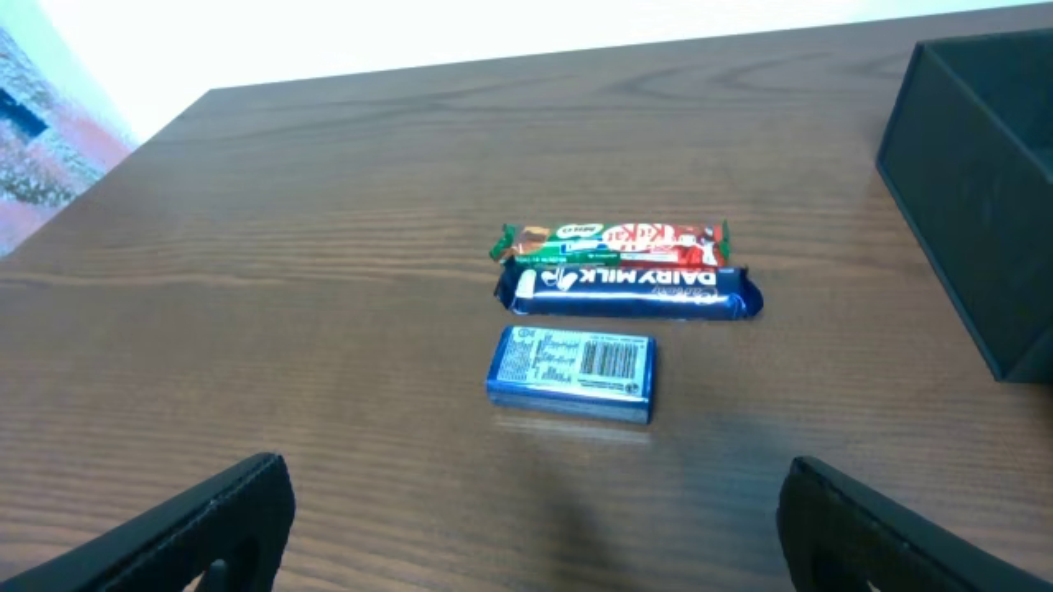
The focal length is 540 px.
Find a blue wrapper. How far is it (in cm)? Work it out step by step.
Location: (579, 290)
Opposite edges: (496, 291), (760, 294)
Apparent size = sqrt((760 - 496)**2 + (294 - 291)**2) = 264 px
True size ~ 14.1 cm
Depth = focal length * true size / apparent size = 540 * 14.1 / 264 = 28.8 cm
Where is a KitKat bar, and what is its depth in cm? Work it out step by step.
Location: (612, 245)
Opposite edges: (494, 247), (727, 244)
Apparent size = sqrt((727 - 494)**2 + (247 - 244)**2) = 233 px
True size ~ 13.8 cm
Depth = focal length * true size / apparent size = 540 * 13.8 / 233 = 32.0 cm
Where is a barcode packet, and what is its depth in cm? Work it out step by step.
Location: (579, 372)
Opposite edges: (493, 362), (651, 381)
Apparent size = sqrt((651 - 493)**2 + (381 - 362)**2) = 159 px
True size ~ 7.5 cm
Depth = focal length * true size / apparent size = 540 * 7.5 / 159 = 25.5 cm
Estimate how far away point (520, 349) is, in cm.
26.2
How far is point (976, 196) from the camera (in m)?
0.252
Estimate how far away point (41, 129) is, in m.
0.649
